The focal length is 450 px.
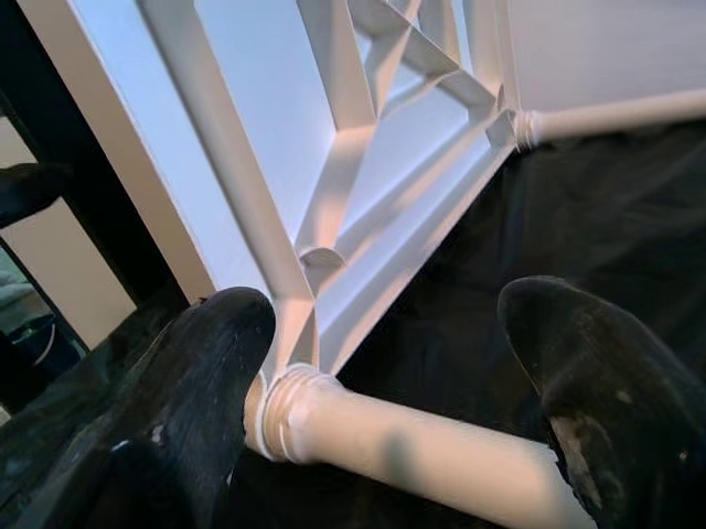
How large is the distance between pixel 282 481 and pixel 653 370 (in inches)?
9.04

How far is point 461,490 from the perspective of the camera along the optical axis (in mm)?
189

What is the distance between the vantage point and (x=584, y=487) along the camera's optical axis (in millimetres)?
72

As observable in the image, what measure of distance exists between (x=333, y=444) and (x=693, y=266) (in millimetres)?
264

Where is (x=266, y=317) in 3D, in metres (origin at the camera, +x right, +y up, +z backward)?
(-0.019, -0.013, -0.096)

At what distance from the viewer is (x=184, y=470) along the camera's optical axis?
0.202 feet

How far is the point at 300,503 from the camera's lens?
0.232 m

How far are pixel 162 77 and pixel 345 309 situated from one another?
0.624ft

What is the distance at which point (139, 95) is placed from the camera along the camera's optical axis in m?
0.201

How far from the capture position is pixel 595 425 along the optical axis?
6.9cm

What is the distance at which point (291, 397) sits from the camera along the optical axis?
240mm

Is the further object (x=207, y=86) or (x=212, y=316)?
(x=207, y=86)

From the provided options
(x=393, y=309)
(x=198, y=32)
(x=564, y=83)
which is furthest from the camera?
(x=564, y=83)

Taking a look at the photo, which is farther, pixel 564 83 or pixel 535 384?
pixel 564 83

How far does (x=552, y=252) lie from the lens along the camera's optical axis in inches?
14.53

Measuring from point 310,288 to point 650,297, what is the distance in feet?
0.722

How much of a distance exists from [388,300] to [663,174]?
0.297m

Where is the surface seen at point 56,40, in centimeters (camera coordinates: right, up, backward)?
(-11.1, 8.2, -16.7)

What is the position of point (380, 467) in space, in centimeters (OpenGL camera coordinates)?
(1.3, -9.9, -21.1)

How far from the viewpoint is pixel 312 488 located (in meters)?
0.238

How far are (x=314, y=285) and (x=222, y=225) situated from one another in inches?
2.93

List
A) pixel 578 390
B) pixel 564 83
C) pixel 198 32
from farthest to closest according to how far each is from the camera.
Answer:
pixel 564 83
pixel 198 32
pixel 578 390

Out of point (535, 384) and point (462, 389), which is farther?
point (462, 389)
